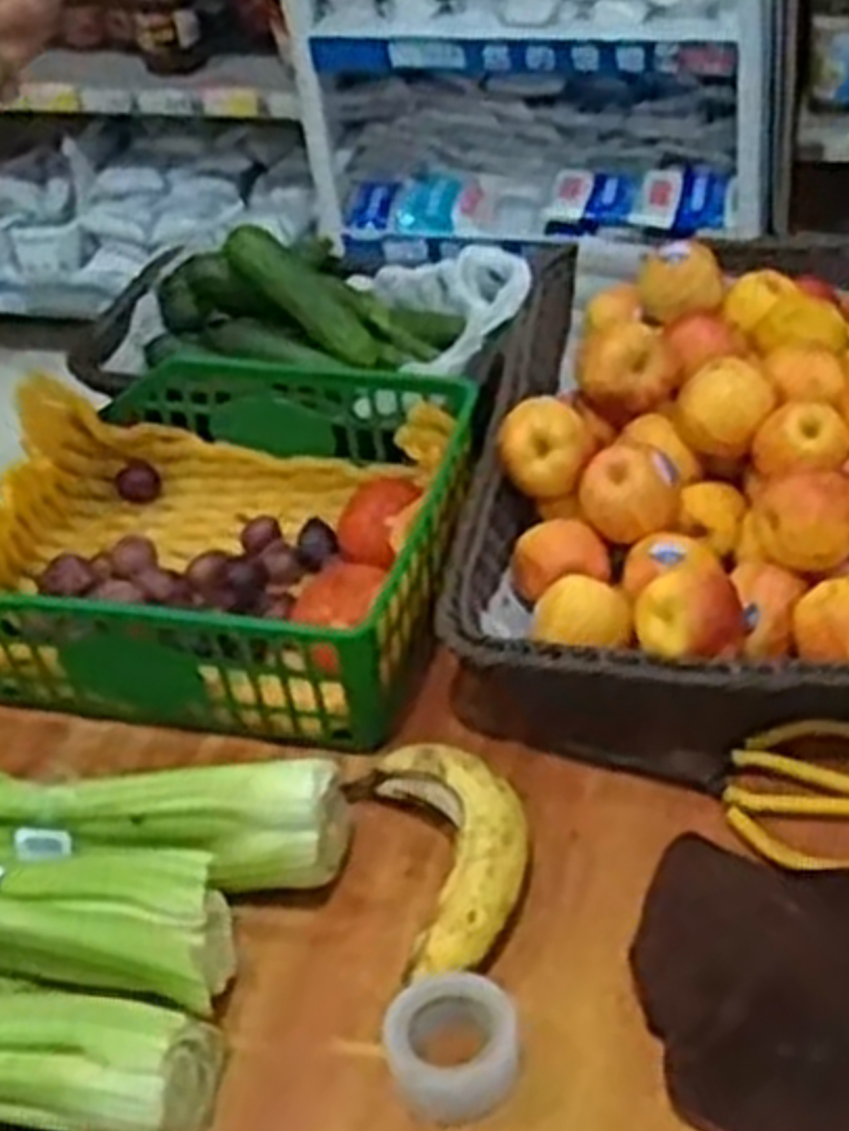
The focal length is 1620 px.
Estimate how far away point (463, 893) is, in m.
0.79
